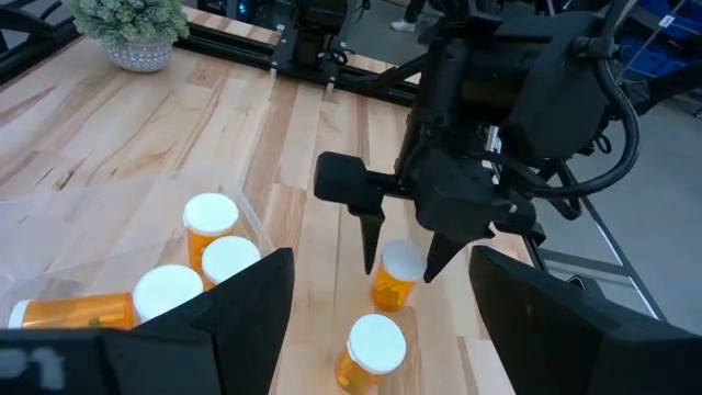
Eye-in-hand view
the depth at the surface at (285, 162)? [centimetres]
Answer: 49.4 cm
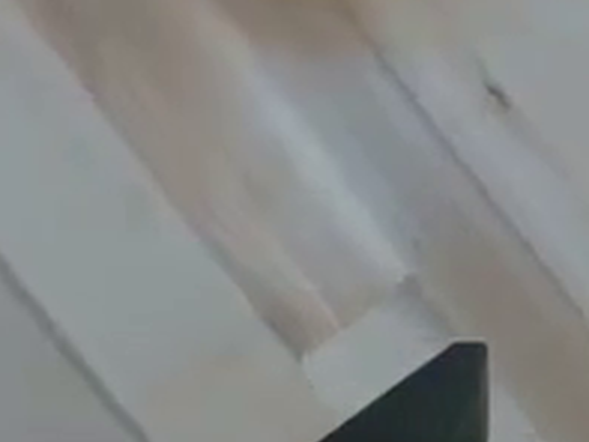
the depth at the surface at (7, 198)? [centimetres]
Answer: 29.2 cm
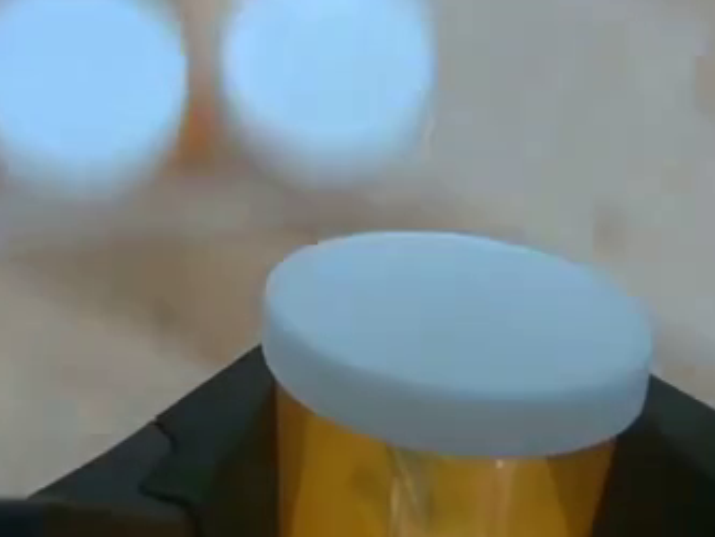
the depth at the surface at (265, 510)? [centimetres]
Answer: 8.3 cm
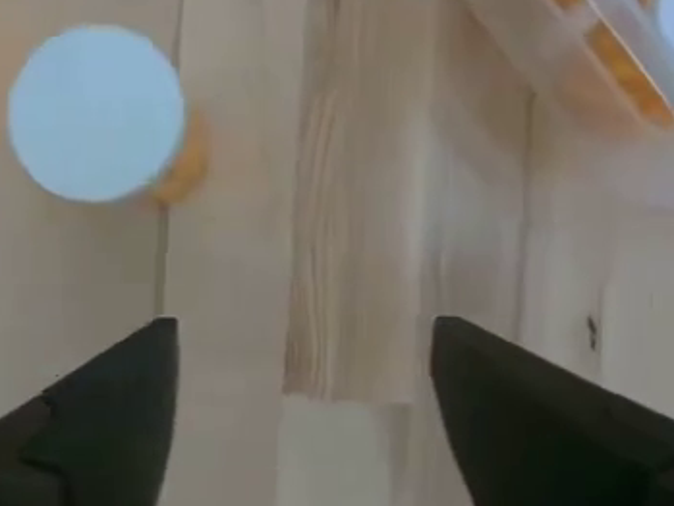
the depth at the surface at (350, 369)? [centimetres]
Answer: 22.0 cm
